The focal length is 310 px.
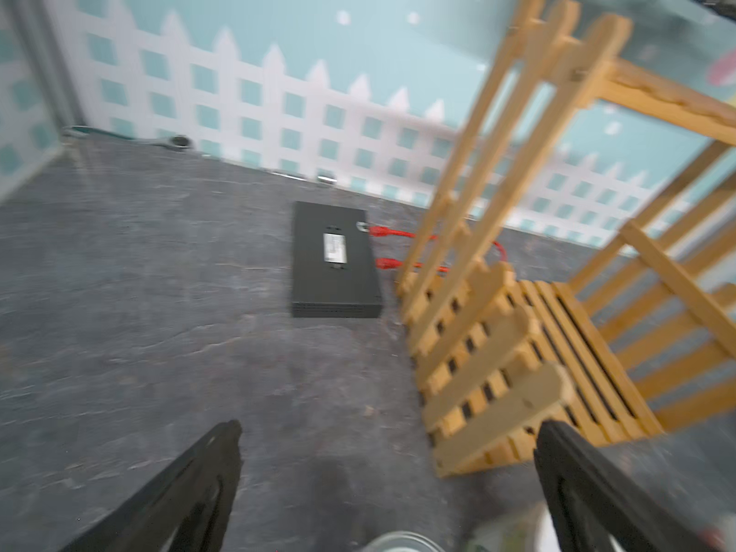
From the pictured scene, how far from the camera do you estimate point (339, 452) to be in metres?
0.26

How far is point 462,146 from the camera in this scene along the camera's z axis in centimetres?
26.5

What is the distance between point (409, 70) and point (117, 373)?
1.513 ft

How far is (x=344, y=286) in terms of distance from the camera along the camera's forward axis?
0.34 metres

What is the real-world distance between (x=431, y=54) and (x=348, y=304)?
0.34 metres

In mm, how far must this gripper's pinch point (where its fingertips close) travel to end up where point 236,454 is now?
50

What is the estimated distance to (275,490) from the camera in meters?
0.24

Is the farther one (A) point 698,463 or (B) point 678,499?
(A) point 698,463

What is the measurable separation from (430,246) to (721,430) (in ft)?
1.48

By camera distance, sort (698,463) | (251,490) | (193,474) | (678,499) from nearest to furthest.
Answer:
(193,474)
(251,490)
(678,499)
(698,463)

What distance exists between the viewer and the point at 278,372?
0.965 feet

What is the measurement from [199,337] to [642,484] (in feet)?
1.55

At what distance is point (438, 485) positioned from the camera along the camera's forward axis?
0.874 ft

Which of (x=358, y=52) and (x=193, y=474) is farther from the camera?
(x=358, y=52)

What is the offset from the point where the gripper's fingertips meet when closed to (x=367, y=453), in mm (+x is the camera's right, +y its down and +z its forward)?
(-5, 95, 173)

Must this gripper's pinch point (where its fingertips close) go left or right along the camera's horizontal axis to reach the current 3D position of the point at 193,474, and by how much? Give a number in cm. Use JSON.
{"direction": "left", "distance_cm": 5.0}

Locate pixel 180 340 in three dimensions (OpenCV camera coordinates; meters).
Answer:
(-0.169, 0.054, 0.291)

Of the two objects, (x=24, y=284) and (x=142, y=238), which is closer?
(x=24, y=284)

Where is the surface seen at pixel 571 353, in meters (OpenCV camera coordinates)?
(0.262, 0.093, 0.383)

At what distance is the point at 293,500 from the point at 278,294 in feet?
0.60

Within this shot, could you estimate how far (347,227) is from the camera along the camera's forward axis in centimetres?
40.8

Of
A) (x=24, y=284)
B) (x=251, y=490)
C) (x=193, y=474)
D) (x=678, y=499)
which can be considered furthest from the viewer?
(x=678, y=499)

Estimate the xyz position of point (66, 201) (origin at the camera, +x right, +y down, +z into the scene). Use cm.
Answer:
(-33.1, -7.7, 35.6)

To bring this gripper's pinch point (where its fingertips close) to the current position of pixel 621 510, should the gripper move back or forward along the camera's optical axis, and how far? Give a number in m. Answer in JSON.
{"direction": "back", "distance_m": 0.037}

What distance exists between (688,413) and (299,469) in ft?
1.35

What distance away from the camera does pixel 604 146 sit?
20.12 inches

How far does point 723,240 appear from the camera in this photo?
0.977 ft
